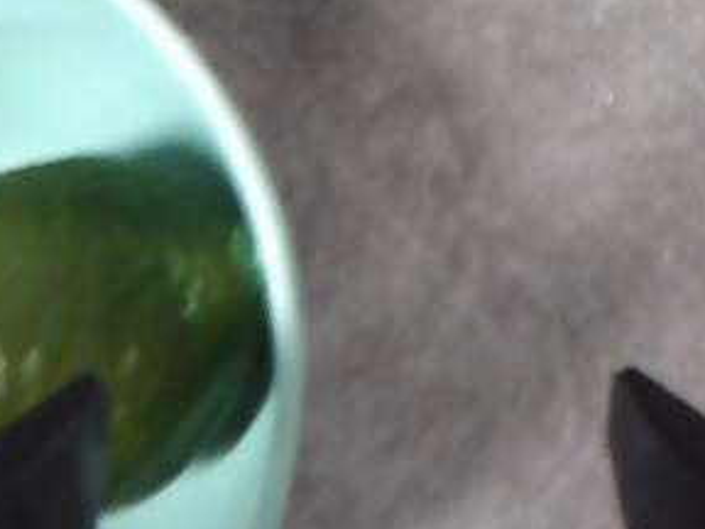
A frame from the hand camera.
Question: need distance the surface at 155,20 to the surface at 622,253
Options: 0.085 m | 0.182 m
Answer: 0.085 m

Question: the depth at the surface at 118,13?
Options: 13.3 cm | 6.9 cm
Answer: 13.3 cm

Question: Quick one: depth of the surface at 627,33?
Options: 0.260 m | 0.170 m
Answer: 0.170 m

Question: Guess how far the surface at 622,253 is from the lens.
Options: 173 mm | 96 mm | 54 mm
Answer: 173 mm

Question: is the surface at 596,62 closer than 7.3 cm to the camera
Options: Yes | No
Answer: No

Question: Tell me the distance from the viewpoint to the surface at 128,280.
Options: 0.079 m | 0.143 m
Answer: 0.143 m

